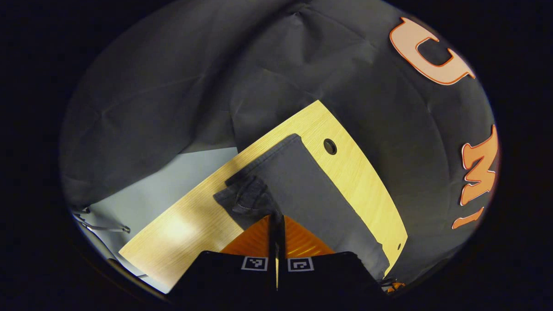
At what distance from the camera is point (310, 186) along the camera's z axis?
12.63 inches

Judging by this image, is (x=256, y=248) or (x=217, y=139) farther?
(x=217, y=139)

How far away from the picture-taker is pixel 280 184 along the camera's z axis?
0.286 m

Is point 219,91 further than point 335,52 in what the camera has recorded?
Yes

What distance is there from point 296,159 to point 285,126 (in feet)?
0.324

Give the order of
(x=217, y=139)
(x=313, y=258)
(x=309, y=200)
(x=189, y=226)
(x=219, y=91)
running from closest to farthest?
(x=313, y=258) → (x=189, y=226) → (x=309, y=200) → (x=219, y=91) → (x=217, y=139)

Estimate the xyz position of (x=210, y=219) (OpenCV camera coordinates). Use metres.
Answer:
(-0.110, 0.121, 0.205)

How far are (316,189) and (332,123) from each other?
0.903ft

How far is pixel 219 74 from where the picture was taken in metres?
0.459

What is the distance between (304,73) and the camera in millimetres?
490

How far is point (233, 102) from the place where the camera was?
68.8cm

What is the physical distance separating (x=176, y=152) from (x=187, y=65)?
25.69 inches

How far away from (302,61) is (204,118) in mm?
567

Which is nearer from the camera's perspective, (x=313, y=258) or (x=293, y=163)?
(x=313, y=258)

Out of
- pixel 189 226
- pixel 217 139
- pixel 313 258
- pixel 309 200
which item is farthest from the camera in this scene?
pixel 217 139

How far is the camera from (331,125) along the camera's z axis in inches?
18.13

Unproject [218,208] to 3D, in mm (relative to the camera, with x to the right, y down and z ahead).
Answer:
(-98, 100, 219)

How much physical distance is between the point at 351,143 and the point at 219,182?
0.453 meters

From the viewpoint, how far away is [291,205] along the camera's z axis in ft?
0.922

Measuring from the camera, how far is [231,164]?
0.860ft

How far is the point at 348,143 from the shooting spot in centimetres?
47.3

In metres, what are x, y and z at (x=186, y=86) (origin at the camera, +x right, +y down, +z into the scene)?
(-0.313, -0.273, 0.389)

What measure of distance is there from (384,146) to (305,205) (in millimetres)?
449
